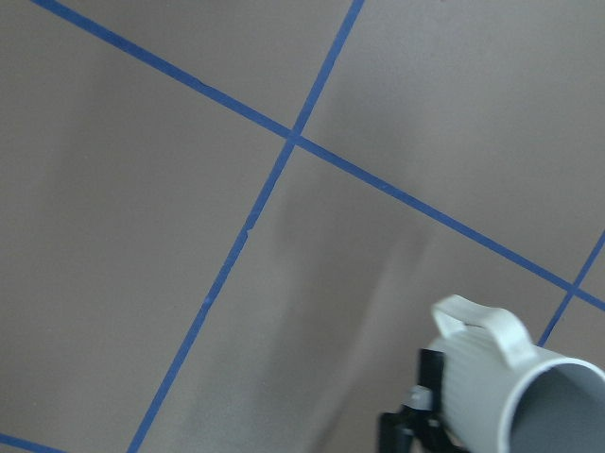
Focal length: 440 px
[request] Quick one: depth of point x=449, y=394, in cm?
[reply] 31.5 cm.
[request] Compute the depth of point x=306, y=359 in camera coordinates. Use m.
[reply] 0.482 m.
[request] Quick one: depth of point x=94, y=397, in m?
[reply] 0.441 m.
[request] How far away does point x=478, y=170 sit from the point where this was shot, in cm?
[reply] 47.8 cm.
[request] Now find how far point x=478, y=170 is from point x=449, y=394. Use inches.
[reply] 10.2 in.
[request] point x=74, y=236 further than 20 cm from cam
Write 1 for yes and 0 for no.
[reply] 1
